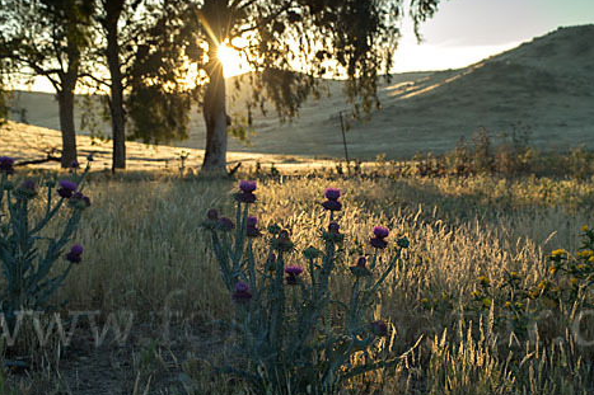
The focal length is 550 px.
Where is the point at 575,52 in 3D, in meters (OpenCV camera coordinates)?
(40.19, -20.90, 79.33)

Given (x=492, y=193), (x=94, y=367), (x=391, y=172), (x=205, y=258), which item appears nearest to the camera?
(x=94, y=367)

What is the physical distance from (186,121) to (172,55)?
2984 mm

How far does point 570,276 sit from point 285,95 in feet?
44.2

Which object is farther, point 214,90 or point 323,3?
point 214,90

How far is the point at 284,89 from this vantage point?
55.2 ft

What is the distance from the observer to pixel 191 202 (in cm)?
771

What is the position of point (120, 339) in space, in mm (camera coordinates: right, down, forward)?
(-1069, 862, 3315)

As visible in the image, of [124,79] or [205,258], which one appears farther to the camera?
[124,79]

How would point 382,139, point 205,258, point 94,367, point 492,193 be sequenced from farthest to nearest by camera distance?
point 382,139 → point 492,193 → point 205,258 → point 94,367

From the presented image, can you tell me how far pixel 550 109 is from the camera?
52.4 metres

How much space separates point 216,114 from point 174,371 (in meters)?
15.9

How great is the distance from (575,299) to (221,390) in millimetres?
2350

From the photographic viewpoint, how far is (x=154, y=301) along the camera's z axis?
3898 millimetres

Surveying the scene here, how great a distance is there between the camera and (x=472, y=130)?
4672 cm

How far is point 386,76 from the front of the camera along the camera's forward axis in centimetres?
1552

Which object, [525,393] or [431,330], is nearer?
[525,393]

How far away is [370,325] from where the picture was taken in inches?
91.2

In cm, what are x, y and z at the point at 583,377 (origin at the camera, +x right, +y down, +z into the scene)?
(151, 95, 283)

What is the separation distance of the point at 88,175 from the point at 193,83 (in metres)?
7.18

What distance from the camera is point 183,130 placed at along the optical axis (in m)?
20.3

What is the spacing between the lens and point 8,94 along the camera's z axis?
17538 millimetres

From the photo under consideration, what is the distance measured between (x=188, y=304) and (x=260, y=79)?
13974 mm
